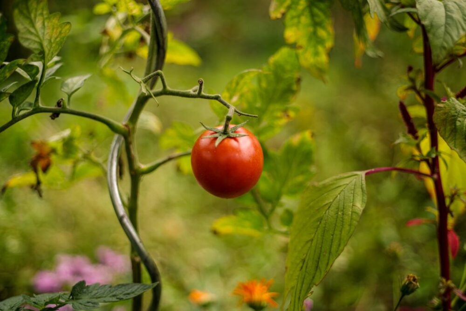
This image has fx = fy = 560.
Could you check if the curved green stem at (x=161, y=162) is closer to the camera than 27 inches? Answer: yes
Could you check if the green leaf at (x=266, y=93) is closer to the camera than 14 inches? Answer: no
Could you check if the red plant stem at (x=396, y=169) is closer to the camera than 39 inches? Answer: yes
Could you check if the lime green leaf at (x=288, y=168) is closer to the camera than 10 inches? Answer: no
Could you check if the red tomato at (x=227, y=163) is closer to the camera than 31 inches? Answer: yes
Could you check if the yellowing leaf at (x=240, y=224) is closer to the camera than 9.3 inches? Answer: no
